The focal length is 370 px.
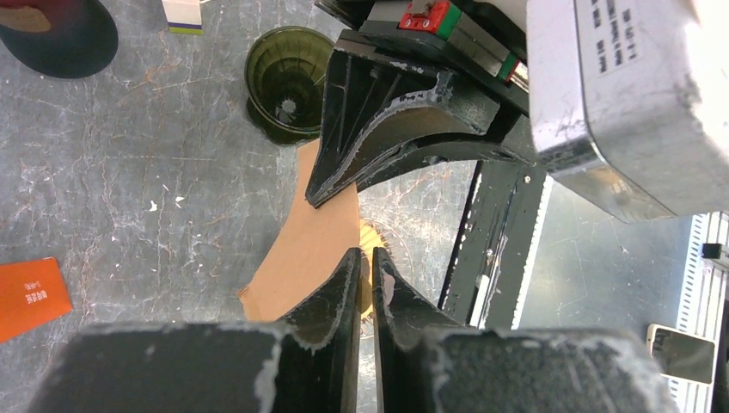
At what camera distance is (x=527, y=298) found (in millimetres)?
533

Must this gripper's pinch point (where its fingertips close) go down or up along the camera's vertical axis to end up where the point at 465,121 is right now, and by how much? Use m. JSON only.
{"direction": "up", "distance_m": 0.043}

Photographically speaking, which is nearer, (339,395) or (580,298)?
(339,395)

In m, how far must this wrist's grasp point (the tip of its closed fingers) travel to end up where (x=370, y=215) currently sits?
0.310

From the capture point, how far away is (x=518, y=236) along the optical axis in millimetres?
534

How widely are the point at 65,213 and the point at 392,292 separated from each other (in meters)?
0.389

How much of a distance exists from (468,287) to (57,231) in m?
0.462

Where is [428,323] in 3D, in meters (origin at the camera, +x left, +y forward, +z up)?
(-0.012, 0.075, -0.023)

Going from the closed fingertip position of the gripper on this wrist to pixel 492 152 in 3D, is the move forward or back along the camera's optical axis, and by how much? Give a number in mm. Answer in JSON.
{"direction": "back", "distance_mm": 23}

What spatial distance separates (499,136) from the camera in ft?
0.375

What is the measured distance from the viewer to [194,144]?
0.393 metres

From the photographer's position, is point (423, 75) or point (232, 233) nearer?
point (423, 75)

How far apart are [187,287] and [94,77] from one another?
0.752ft

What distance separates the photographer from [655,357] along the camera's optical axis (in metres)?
0.602

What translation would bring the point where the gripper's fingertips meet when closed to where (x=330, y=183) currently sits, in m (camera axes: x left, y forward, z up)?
(0.017, 0.029, 0.030)

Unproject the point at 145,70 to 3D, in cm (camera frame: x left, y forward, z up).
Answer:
(23.3, 38.2, 14.2)

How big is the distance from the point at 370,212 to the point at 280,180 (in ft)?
0.374

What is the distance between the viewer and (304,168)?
0.722 ft

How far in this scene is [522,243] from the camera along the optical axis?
53.6 centimetres

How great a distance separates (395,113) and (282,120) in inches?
13.18

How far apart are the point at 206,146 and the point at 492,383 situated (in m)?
0.419

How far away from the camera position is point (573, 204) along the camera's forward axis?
1.899 ft

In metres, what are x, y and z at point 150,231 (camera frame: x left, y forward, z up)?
(0.222, 0.373, -0.024)

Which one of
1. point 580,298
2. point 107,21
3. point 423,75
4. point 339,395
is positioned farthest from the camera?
point 580,298

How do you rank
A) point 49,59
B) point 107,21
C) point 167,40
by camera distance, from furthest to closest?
point 167,40 → point 107,21 → point 49,59

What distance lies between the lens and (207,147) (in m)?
0.398

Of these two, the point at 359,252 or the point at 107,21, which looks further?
the point at 107,21
